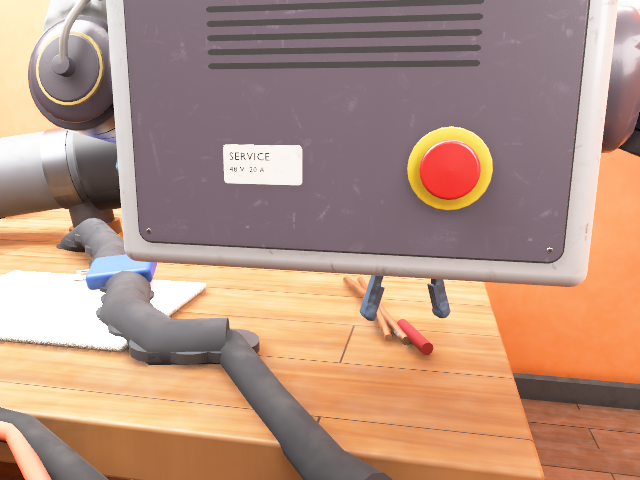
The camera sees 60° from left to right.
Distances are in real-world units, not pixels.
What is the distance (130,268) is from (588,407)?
1742 mm

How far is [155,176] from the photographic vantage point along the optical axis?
35.6 cm

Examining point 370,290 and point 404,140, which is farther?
point 370,290

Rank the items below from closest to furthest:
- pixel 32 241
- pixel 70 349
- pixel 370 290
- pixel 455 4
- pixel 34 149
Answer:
1. pixel 455 4
2. pixel 370 290
3. pixel 70 349
4. pixel 34 149
5. pixel 32 241

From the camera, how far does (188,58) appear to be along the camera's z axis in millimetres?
336

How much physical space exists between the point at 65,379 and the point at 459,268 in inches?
18.31

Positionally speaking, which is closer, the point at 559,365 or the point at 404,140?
the point at 404,140

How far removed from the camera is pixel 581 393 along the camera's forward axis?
1969mm

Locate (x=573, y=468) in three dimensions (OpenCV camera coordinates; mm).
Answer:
(738, 665, 1617)

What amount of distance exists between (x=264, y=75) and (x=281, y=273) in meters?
0.694

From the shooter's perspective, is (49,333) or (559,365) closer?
(49,333)

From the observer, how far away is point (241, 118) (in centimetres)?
33.7

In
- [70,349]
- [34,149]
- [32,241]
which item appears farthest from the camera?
[32,241]

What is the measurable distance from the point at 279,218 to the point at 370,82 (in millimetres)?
98

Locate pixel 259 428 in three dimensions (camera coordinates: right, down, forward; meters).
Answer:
(-0.055, 0.172, 0.507)

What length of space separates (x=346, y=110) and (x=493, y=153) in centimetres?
8.7

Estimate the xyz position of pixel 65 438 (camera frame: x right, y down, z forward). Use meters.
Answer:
(-0.242, 0.189, 0.529)

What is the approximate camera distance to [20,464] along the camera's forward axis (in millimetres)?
440

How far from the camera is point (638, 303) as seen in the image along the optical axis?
6.247 ft

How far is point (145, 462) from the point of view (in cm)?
51.6

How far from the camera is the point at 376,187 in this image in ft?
1.083

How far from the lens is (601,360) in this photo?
1.970 m

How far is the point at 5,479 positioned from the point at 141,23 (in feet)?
5.412
